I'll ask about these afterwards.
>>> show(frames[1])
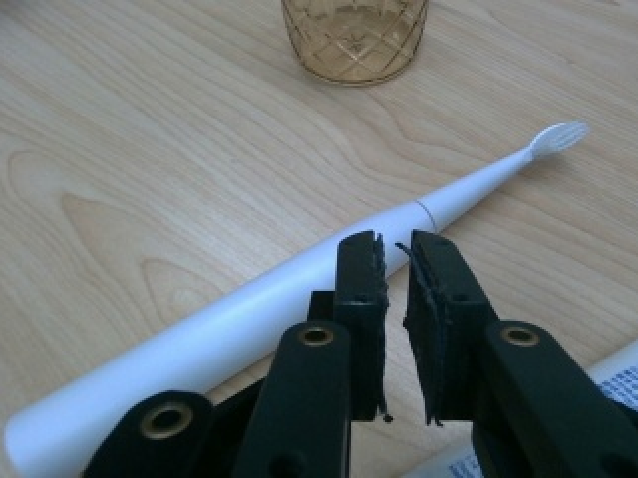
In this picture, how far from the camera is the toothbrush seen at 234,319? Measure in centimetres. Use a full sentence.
The camera is separated from the toothbrush seen at 234,319 by 14.7 cm.
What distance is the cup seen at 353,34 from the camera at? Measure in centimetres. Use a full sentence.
The cup seen at 353,34 has a depth from the camera of 19.9 cm.
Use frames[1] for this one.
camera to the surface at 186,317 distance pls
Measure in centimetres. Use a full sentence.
The camera is separated from the surface at 186,317 by 15.2 cm.
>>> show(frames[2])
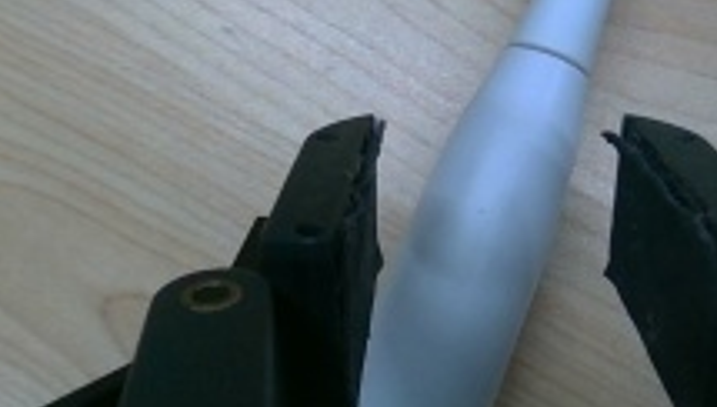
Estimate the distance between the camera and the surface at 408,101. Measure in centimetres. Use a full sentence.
In this image, the depth of the surface at 408,101 is roughly 14.3 cm.
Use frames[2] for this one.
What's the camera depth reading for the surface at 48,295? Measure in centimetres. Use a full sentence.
Judging by eye, the surface at 48,295 is 15.4 cm from the camera.
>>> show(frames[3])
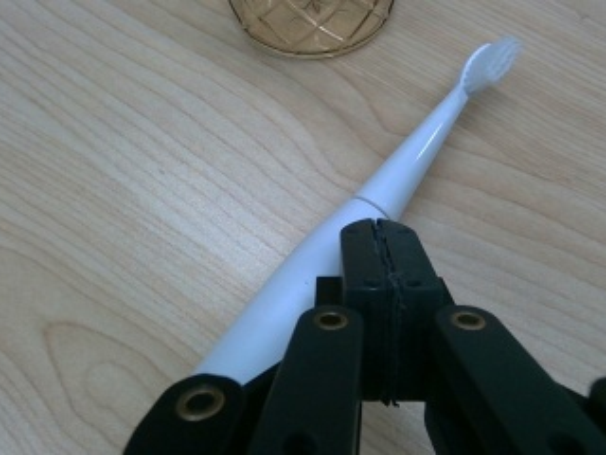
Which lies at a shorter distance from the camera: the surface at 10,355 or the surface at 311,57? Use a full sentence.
For the surface at 10,355 versus the surface at 311,57, closer to the camera is the surface at 10,355.
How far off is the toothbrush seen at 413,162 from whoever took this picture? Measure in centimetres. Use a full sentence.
The z-distance from the camera to the toothbrush seen at 413,162 is 13.6 cm.
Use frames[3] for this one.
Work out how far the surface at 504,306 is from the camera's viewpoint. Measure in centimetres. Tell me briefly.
The surface at 504,306 is at a depth of 12.0 cm.
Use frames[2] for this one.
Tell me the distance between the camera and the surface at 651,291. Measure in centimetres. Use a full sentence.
The camera is separated from the surface at 651,291 by 8.3 cm.
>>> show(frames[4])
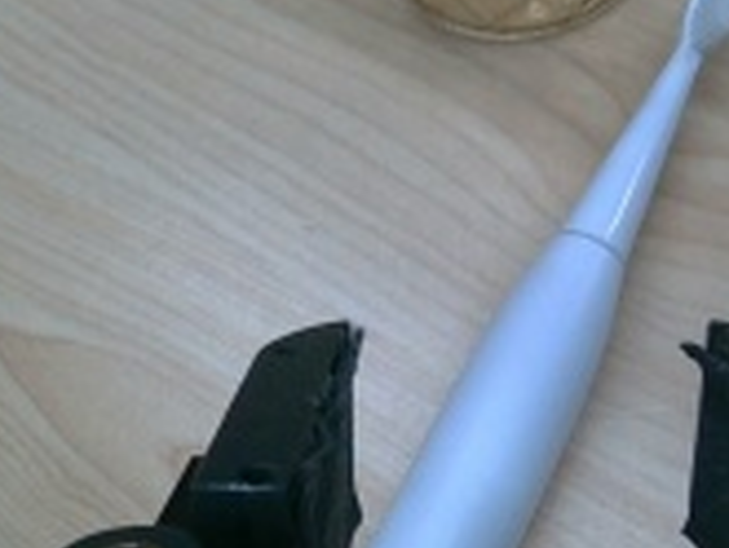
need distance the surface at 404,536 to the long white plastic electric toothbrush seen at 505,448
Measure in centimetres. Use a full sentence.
The direct distance between the surface at 404,536 and the long white plastic electric toothbrush seen at 505,448 works out to 2.5 cm.
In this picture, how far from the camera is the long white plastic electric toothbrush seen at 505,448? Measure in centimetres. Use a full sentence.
The long white plastic electric toothbrush seen at 505,448 has a depth from the camera of 17.6 cm.
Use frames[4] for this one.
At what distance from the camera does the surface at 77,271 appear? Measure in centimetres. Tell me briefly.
The surface at 77,271 is at a depth of 23.5 cm.
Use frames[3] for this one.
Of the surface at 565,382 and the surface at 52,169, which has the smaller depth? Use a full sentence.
Between the surface at 565,382 and the surface at 52,169, the one closer to the camera is the surface at 565,382.
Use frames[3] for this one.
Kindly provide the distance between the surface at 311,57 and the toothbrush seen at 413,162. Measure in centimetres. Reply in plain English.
Straight-line distance, the surface at 311,57 to the toothbrush seen at 413,162: 6.2 cm.
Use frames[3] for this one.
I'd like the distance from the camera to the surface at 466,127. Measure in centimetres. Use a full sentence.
Along the camera's viewing axis, the surface at 466,127 is 14.6 cm out.
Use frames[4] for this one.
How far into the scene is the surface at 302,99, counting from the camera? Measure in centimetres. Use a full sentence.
Relative to the camera, the surface at 302,99 sits at a depth of 24.6 cm.
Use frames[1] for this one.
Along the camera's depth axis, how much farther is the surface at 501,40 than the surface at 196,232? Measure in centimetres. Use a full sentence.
The surface at 501,40 sits deeper in the scene than the surface at 196,232, by 4.3 cm.
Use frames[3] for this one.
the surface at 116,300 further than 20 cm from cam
No.
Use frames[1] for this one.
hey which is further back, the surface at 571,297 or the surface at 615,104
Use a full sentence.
Comparing the surface at 571,297 with the surface at 615,104, the object at greater depth is the surface at 615,104.
